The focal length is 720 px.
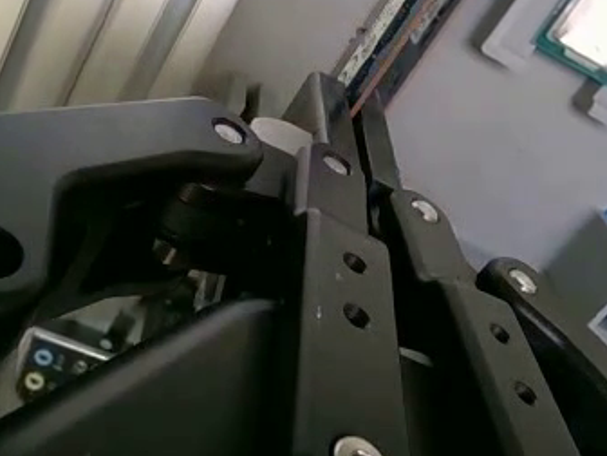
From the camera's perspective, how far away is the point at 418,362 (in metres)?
0.093

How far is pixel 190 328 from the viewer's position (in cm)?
8.0

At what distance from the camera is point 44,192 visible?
77 mm

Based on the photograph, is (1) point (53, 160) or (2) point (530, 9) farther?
(2) point (530, 9)

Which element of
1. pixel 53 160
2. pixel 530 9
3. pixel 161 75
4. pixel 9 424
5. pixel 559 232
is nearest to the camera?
pixel 9 424

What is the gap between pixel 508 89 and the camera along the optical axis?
244 millimetres

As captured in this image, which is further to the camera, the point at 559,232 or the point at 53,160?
the point at 559,232

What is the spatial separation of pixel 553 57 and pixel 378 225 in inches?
5.32

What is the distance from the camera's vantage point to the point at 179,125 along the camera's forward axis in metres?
0.106

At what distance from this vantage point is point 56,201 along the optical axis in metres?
0.079

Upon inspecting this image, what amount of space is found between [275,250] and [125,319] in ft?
0.700

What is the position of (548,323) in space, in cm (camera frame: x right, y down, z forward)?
(3.7, 1.4, 11.0)

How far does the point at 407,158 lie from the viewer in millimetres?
258

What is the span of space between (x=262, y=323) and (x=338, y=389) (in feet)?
0.055

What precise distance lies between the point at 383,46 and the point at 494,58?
0.295 ft

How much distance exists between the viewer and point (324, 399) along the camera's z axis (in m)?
0.070

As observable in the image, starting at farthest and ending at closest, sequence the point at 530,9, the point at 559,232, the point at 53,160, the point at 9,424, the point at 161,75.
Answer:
the point at 559,232 → the point at 161,75 → the point at 530,9 → the point at 53,160 → the point at 9,424

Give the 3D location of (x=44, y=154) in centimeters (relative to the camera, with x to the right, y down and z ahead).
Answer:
(-3.0, -0.9, 8.3)

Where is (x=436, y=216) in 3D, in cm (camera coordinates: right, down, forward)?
(2.4, -0.2, 13.2)

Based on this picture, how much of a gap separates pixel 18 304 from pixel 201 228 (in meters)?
0.047

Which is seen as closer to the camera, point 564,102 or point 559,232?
point 564,102

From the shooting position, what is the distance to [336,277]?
89 millimetres

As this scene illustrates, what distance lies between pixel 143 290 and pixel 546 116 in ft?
0.618
